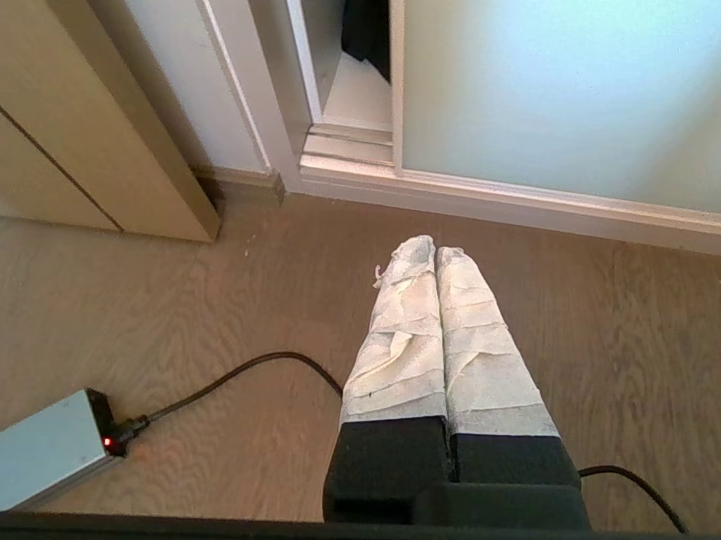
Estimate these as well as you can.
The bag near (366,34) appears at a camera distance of 82.5 centimeters.
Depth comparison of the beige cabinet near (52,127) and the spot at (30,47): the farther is the beige cabinet near (52,127).
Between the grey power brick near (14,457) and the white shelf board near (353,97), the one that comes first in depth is the grey power brick.
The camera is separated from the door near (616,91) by 55.3 centimeters.
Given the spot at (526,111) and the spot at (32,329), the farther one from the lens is the spot at (32,329).
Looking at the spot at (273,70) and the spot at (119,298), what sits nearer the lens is the spot at (273,70).
